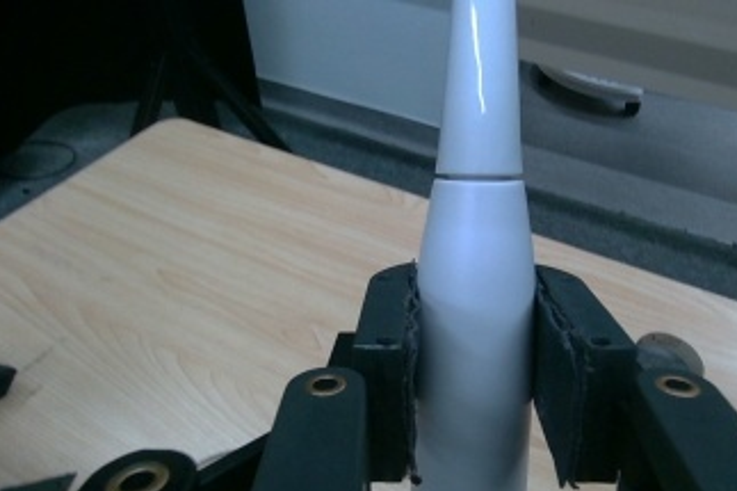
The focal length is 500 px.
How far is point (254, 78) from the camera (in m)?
1.612
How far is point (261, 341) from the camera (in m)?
0.356
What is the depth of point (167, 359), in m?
0.344
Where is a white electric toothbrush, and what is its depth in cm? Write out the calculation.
Location: (478, 277)
Edges: (418, 272), (532, 275)
Size in the image = √((532 - 418)² + (275 - 272)²) = 114 px
True size ≈ 2.1 cm
Distance = focal length · true size / size in the image = 500 · 2.1 / 114 = 9.2 cm
